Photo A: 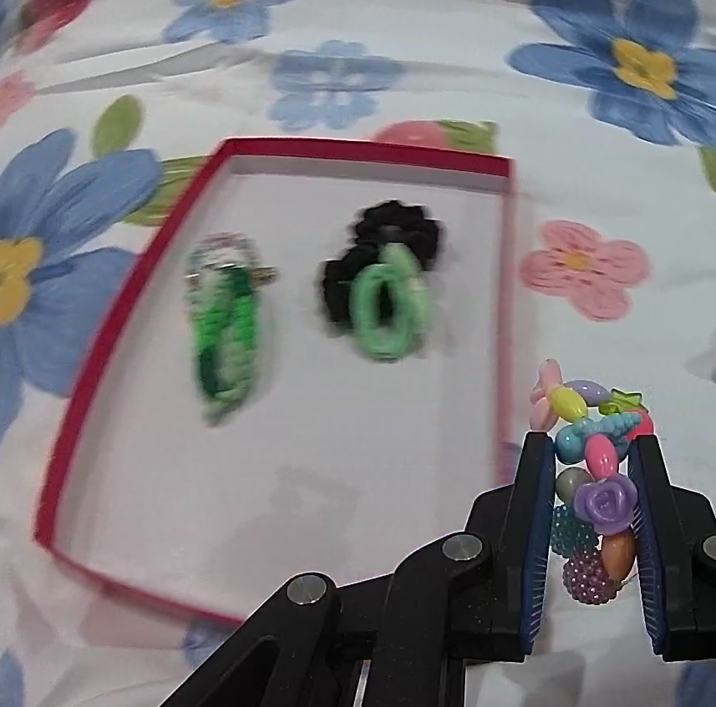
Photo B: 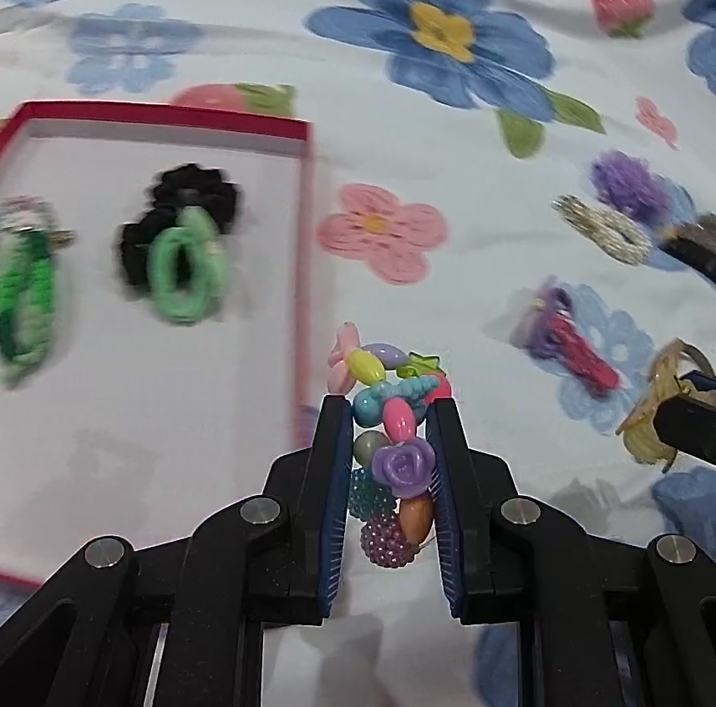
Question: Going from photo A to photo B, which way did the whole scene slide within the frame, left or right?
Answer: left

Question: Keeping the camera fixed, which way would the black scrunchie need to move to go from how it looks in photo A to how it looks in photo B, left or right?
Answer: left

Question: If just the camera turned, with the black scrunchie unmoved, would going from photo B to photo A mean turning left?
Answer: yes

